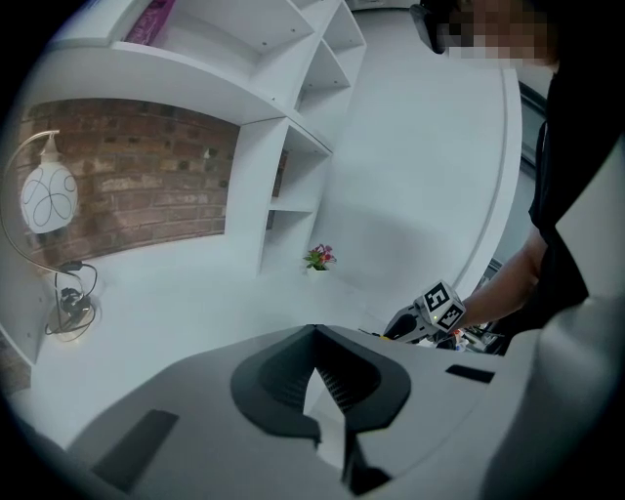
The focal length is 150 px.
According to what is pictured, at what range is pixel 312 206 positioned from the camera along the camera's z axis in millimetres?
636

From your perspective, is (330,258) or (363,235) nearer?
(330,258)

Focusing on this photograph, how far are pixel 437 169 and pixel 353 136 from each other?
44.3 cm

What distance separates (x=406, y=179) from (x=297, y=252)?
628mm

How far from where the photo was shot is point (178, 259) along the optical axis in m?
0.417

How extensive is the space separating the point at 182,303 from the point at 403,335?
566 millimetres

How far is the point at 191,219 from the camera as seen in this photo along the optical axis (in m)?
0.492

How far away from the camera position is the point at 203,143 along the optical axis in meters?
0.397

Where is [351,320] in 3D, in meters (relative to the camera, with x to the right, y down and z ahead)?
(0.122, 0.227, 0.431)

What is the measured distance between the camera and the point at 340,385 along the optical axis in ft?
0.240

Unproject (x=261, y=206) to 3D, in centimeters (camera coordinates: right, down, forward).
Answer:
(-15.3, -12.8, 41.6)

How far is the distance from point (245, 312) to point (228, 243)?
0.320 m

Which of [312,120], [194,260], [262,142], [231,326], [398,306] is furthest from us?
[398,306]

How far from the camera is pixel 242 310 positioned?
0.358 meters

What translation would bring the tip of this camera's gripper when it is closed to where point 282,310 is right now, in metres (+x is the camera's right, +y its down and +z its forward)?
(-0.094, 0.122, 0.291)

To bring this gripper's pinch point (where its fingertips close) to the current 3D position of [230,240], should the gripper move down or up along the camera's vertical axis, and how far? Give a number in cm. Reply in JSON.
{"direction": "up", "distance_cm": 8.8}

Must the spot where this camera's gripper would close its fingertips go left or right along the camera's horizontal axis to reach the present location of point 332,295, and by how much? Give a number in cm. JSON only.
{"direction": "right", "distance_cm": 6.7}

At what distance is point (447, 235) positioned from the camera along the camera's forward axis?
0.525 m

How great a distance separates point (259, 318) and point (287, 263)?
12.98 inches

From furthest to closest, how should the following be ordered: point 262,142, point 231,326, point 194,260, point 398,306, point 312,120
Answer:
point 398,306, point 312,120, point 194,260, point 262,142, point 231,326

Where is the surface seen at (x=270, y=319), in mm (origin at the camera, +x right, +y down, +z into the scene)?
(-110, 186, 359)

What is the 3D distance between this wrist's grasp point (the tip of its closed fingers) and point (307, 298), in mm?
387

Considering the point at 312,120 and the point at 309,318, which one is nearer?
the point at 309,318

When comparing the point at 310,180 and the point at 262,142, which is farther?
the point at 310,180

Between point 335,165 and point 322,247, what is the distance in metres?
0.468

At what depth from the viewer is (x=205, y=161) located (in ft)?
1.442

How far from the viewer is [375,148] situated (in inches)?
23.64
